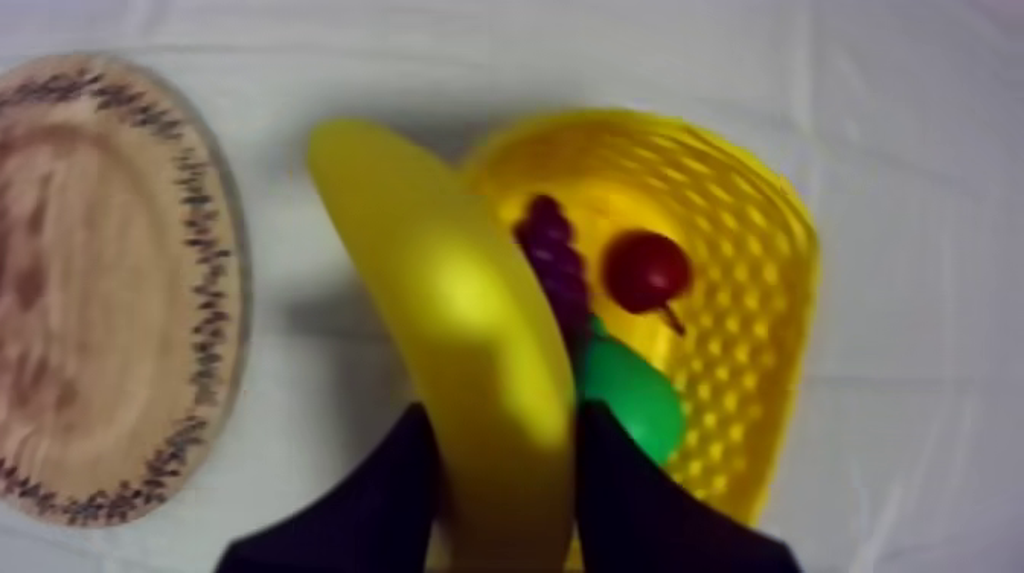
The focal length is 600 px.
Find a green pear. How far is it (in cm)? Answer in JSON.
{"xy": [628, 395], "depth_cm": 29.6}
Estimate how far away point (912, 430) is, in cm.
39.9
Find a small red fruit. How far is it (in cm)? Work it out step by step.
Location: (646, 270)
Endpoints: (606, 255), (686, 291)
Span in the image = √((686 - 606)² + (291 - 255)²) = 88 px
Real span ≈ 4.8 cm
Depth = focal length × real span / span in the image = 600 × 4.8 / 88 = 32.7 cm
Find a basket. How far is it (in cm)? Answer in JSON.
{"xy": [745, 229], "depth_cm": 30.0}
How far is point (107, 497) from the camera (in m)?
0.286
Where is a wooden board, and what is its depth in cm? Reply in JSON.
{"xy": [105, 275], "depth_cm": 28.7}
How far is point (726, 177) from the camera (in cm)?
27.4
